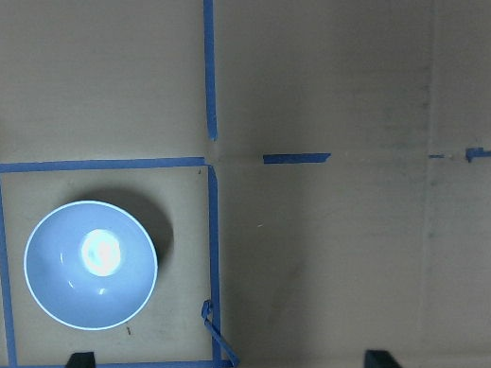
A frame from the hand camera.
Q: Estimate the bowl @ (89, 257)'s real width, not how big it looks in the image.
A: Close to 13.6 cm.
